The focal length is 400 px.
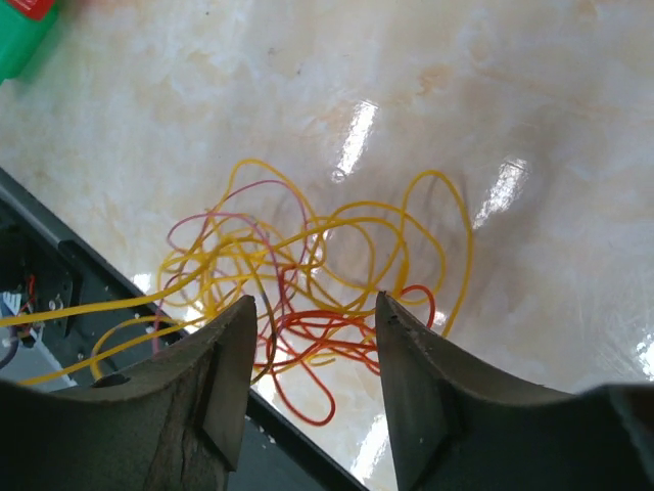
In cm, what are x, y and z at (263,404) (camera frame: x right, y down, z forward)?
(-4.2, 10.1, 26.0)

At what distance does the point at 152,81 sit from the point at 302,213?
0.15m

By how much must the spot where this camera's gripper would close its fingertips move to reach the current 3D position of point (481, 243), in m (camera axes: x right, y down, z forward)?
(0.072, -0.022, 0.027)

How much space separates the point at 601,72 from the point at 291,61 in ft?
0.47

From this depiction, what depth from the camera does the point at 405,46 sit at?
0.18 metres

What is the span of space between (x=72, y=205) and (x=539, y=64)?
0.37 metres

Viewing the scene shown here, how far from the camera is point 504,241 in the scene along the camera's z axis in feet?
0.56

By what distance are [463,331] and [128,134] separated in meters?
0.27

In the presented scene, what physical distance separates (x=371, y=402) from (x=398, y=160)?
12.8 cm

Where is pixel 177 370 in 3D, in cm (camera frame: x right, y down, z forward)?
(-3.0, 2.4, 7.9)

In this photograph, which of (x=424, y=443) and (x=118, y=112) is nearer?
(x=424, y=443)

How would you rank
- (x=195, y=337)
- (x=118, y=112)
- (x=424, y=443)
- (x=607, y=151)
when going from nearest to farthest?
(x=424, y=443)
(x=195, y=337)
(x=607, y=151)
(x=118, y=112)

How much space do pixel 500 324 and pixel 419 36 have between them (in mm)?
134

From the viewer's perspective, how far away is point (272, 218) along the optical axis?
0.776 feet

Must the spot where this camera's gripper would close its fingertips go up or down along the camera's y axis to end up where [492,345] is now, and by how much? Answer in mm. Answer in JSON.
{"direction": "down", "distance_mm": 23}

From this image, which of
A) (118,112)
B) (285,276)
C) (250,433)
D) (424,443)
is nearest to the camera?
(424,443)

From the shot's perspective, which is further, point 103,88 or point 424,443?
point 103,88

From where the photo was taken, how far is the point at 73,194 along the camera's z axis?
1.156ft

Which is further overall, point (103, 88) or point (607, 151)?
point (103, 88)

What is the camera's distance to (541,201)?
162mm

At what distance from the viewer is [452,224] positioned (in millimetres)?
182

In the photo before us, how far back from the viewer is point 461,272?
182 millimetres

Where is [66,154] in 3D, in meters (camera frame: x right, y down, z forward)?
(-0.229, -0.083, 0.350)

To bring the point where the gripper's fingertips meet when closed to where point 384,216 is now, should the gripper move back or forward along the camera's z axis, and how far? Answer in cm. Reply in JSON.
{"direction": "forward", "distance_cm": 5.0}

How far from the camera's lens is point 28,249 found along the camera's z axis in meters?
0.39

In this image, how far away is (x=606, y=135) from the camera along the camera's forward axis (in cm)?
14.8

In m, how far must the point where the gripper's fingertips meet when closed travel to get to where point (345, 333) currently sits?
0.08
